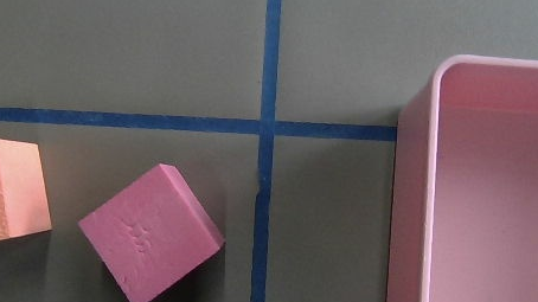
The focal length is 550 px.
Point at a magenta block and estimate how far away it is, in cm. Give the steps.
Location: (152, 232)
Endpoints: (123, 191), (181, 276)
Size in pixels = √((181 - 123)² + (276 - 191)²) = 103 px
Actual size ≈ 6.0 cm
Distance from the camera = focal length × actual size / size in pixels = 550 × 6.0 / 103 = 32.0 cm
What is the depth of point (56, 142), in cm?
38.5
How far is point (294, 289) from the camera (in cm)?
37.0
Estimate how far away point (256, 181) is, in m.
0.375
